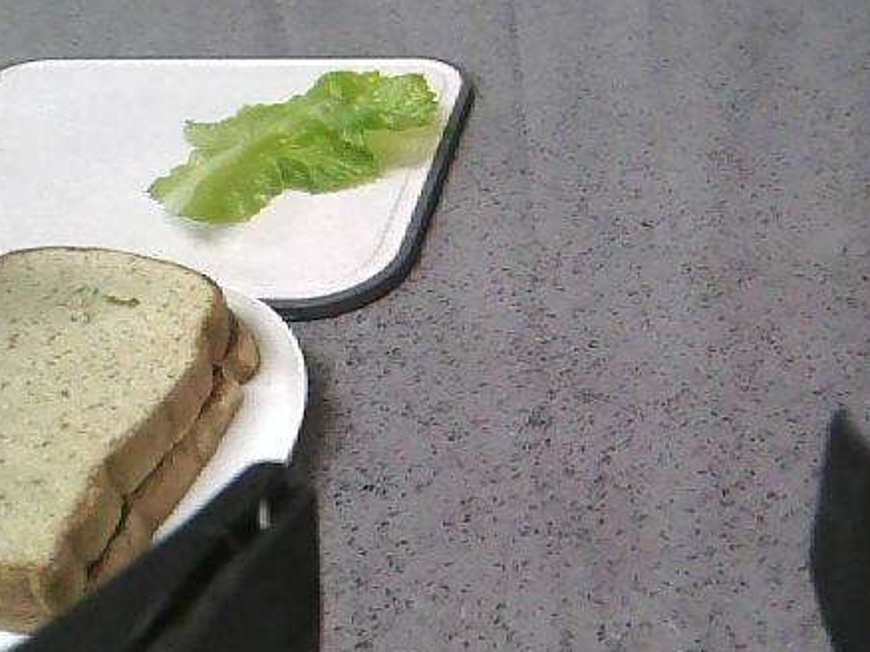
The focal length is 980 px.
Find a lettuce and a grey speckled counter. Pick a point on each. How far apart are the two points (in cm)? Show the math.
Lettuce: pixel (298, 144), depth: about 48.9 cm
Grey speckled counter: pixel (763, 197), depth: about 47.1 cm
Offset in the image plane: about 23.0 cm
Depth offset = 48.9 - 47.1 = 1.8 cm
Total distance = sqrt(offset in the image plane^2 + depth offset^2) = sqrt(23.0^2 + 1.8^2) = 23.1 cm
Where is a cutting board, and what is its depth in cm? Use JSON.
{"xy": [32, 162], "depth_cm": 52.7}
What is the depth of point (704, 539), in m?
0.31
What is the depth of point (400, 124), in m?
0.49
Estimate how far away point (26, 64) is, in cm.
62.8
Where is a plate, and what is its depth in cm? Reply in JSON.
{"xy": [271, 400], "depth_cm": 36.0}
